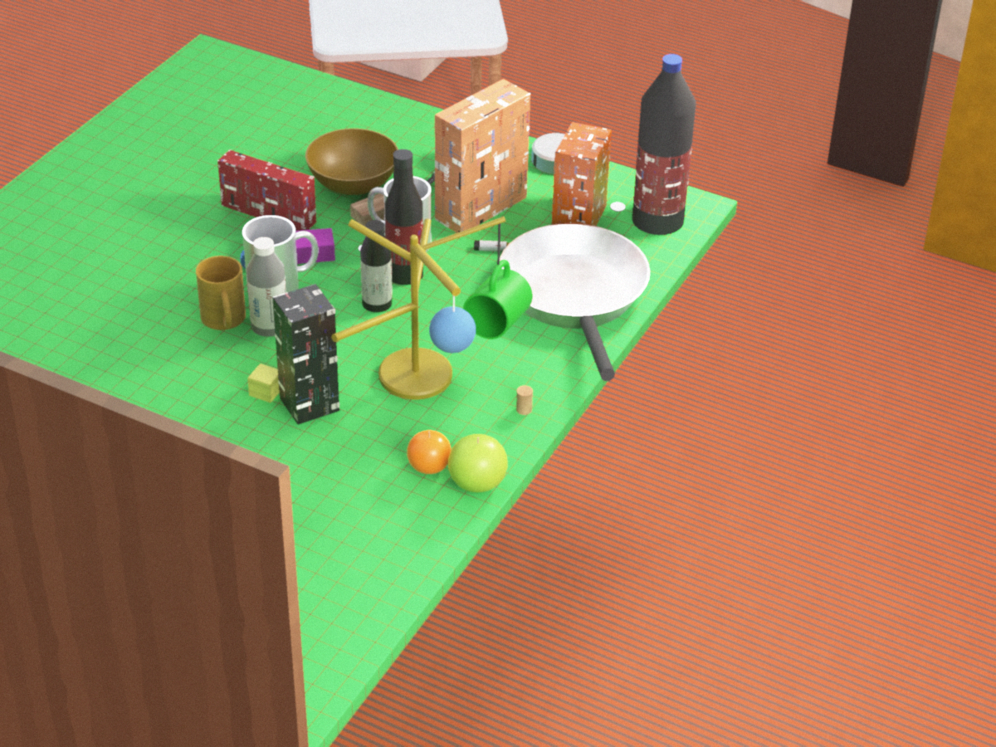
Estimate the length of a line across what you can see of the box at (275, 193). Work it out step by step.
True size: about 17.3 cm
Opposite edges: (219, 176), (315, 206)
Size in pixels = sqrt((315 - 219)^2 + (206 - 176)^2) = 101 px
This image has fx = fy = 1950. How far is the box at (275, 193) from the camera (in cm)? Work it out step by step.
Distance = focal length * true size / size in pixels = 1950 * 17.3 / 101 = 334.0 cm
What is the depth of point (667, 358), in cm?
427.0
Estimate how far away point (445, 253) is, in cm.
318.2
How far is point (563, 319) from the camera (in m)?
3.01
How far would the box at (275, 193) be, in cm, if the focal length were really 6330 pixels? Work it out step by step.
Distance = focal length * true size / size in pixels = 6330 * 17.3 / 101 = 1084.2 cm
